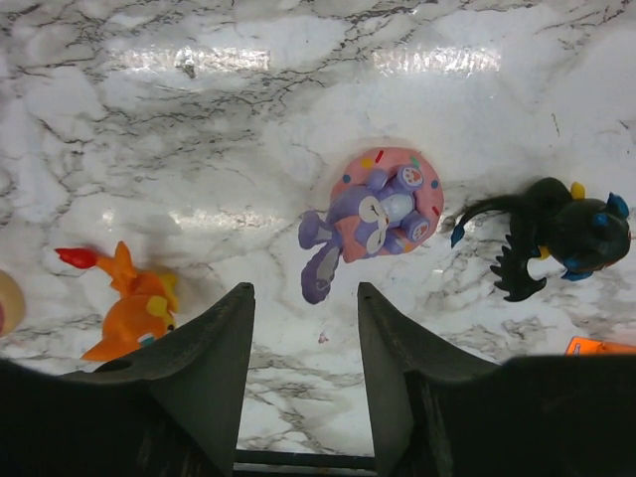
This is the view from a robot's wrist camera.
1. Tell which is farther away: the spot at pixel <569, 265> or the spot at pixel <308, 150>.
The spot at pixel <308, 150>, it's more distant.
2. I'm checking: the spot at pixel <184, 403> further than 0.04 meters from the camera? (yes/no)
Yes.
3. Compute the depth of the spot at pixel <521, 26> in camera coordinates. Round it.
The depth is 0.20 meters.
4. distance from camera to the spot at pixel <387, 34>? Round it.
That's 0.20 meters.
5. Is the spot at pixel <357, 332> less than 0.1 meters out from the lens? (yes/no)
No.
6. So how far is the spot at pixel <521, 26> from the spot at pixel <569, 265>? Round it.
roughly 0.12 meters
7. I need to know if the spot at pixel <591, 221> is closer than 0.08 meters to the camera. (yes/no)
No.
